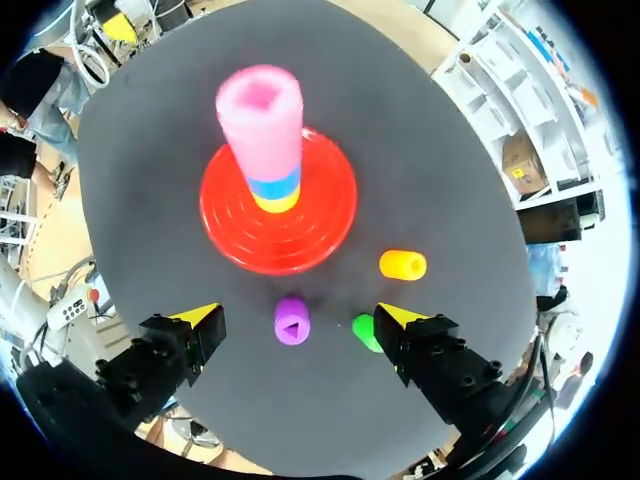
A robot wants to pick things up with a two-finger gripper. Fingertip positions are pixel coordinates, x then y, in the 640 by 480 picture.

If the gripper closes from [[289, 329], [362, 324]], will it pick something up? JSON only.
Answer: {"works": false, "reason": "finger_hits_object"}

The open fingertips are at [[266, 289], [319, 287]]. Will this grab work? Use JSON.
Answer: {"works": false, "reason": "misses"}

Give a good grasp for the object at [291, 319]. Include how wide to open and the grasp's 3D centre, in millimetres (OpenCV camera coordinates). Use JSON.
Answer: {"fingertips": [[266, 317], [318, 317]], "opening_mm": 52, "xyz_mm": [-15, 84, 199]}

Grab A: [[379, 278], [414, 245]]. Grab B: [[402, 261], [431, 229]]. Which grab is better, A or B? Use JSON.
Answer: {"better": "A", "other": "finger_hits_object"}

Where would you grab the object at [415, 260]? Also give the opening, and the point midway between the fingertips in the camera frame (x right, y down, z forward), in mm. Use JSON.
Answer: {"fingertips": [[395, 287], [401, 242]], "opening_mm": 50, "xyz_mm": [100, 34, 215]}

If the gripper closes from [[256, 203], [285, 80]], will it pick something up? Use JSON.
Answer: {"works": true}

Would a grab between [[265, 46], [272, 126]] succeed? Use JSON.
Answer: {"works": false, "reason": "finger_hits_object"}

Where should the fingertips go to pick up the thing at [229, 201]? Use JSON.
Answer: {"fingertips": [[192, 168], [346, 138]]}

